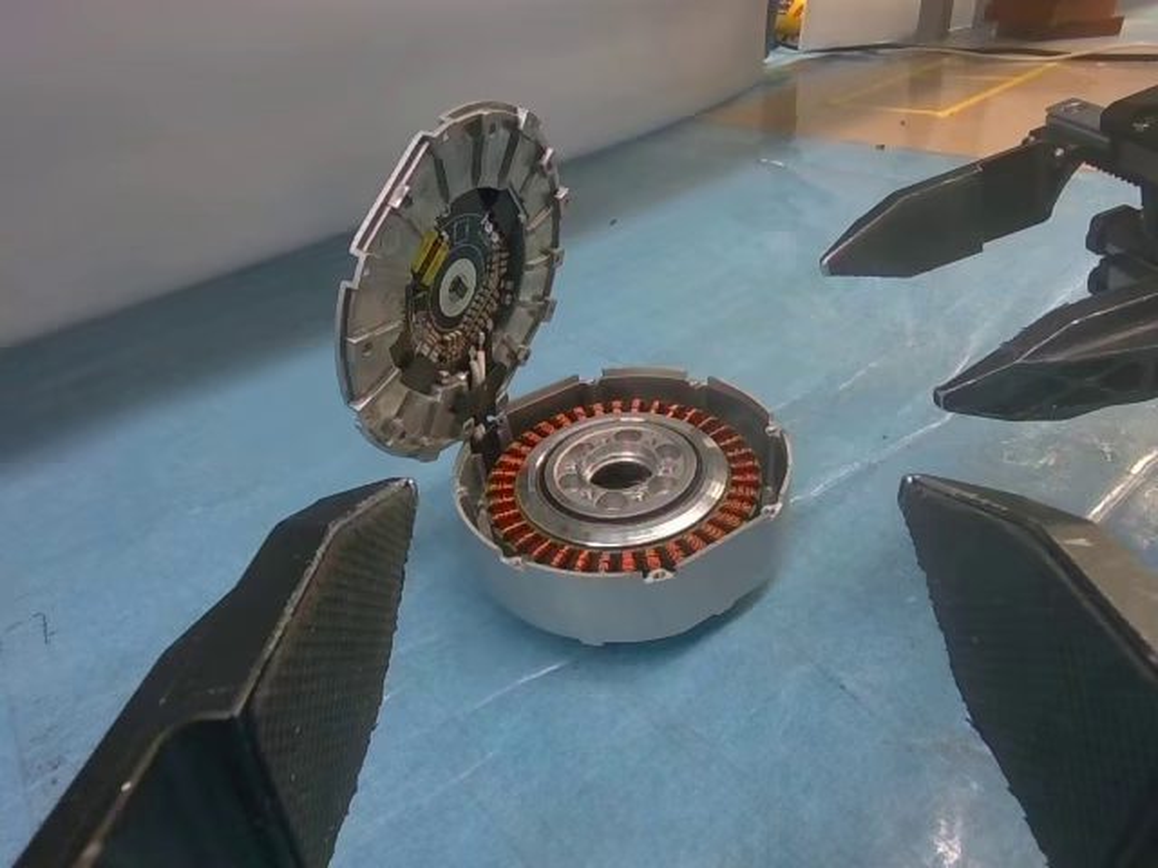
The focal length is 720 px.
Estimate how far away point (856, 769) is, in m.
0.158
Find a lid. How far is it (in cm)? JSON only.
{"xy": [444, 306], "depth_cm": 18.7}
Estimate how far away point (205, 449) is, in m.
0.302
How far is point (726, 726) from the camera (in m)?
0.170
